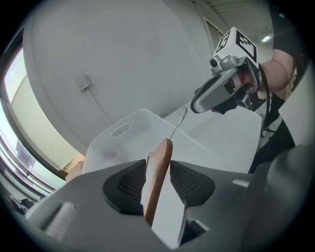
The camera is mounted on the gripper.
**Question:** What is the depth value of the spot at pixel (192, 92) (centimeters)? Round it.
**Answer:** Estimated at 90cm.

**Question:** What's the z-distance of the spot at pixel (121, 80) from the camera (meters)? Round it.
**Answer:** The camera is 0.46m from the spot at pixel (121, 80).

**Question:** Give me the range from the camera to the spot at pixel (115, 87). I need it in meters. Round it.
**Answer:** Approximately 0.46m.

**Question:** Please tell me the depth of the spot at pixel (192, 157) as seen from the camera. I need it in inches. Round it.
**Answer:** The camera is 12in from the spot at pixel (192, 157).

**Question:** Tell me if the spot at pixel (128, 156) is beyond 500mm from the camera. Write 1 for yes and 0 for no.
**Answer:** 0

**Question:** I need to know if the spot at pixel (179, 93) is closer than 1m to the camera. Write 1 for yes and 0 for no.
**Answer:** 1

